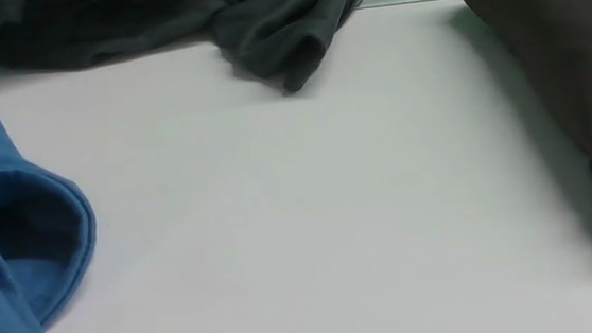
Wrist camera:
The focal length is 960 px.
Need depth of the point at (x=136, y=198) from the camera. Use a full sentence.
Seen from the camera, the point at (x=136, y=198) lies at a depth of 41 cm.

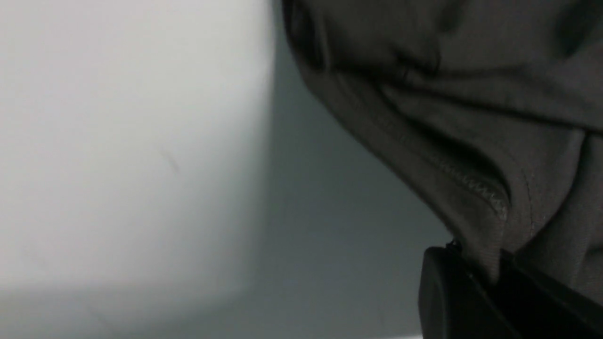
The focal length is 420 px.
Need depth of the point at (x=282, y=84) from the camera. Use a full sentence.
Seen from the camera, the point at (x=282, y=84) lies at a depth of 21 cm.

